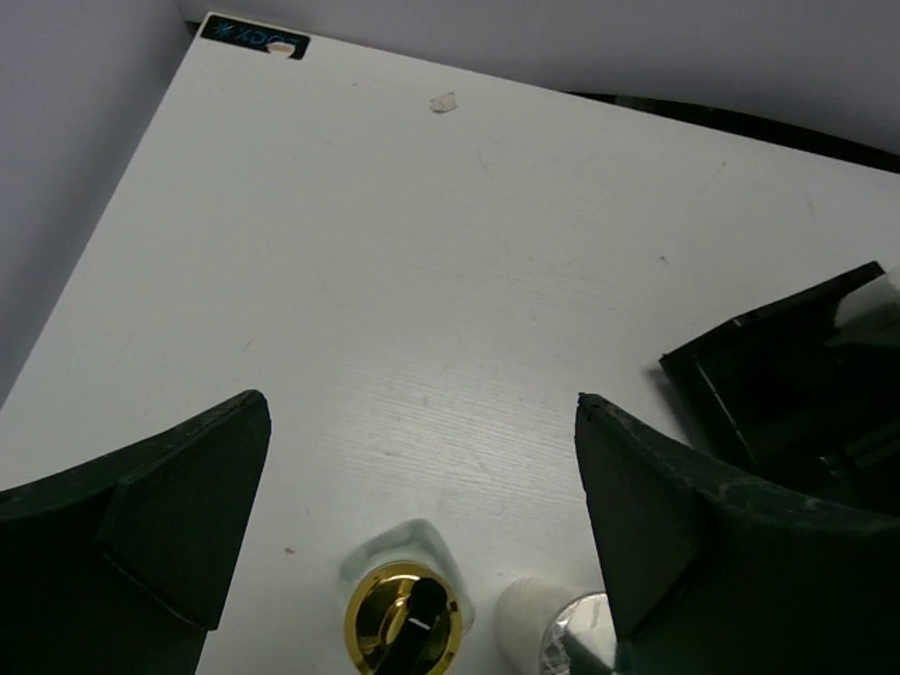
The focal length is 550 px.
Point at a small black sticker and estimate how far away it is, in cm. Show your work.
Location: (220, 28)
Endpoints: (205, 24), (306, 48)
Size in the image = sqrt((306 - 205)^2 + (48 - 24)^2) = 104 px
True size ≈ 11.0 cm
Distance from the camera = focal length * true size / size in the image = 550 * 11.0 / 104 = 58.2 cm
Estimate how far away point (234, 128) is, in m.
0.53
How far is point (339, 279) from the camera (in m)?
0.48
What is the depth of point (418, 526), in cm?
42.0
